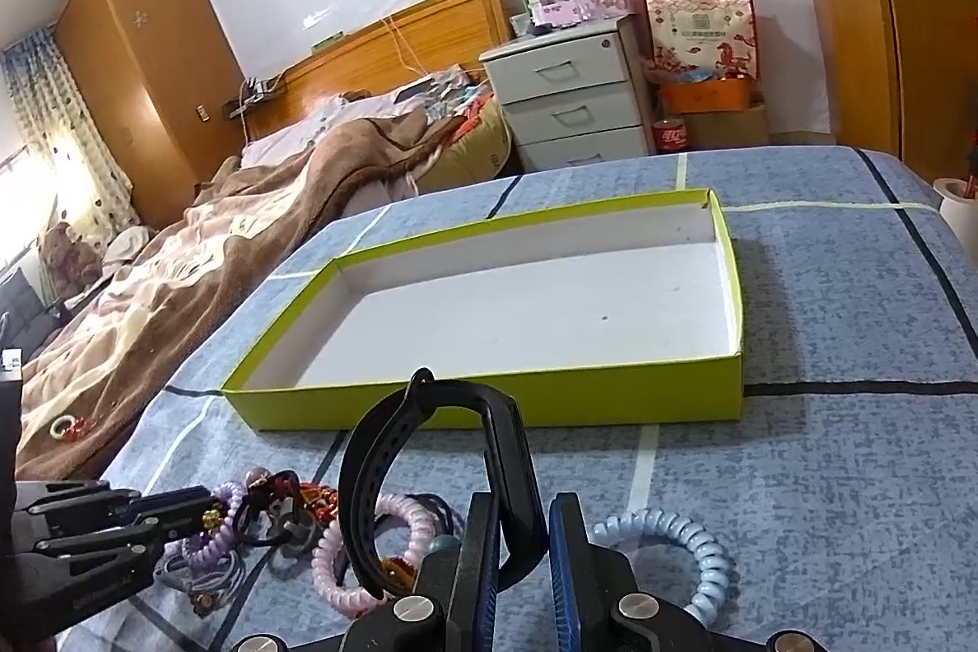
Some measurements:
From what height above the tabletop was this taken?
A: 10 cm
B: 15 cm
B

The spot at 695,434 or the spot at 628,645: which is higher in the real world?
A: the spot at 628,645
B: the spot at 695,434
A

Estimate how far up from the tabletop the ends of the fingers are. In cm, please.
4 cm.

